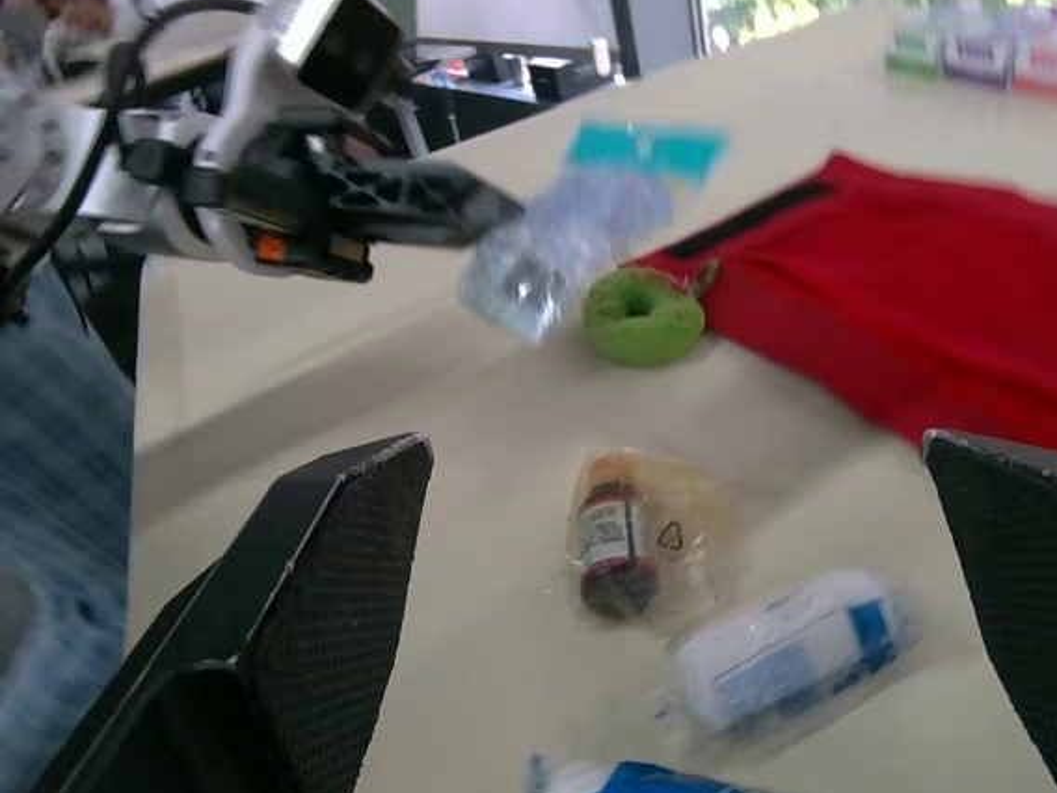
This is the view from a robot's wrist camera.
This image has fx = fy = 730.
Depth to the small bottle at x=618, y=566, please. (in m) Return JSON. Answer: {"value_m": 0.24}
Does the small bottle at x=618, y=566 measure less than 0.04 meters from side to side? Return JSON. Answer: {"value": true}
